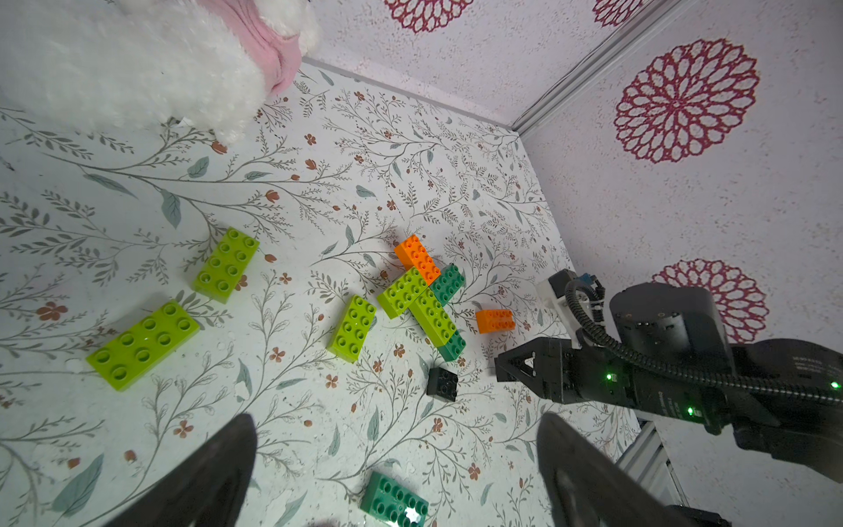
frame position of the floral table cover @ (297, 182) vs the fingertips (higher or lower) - higher
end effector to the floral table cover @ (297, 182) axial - 0.32m
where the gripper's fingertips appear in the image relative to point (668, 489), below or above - above
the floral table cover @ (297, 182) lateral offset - 0.13m left
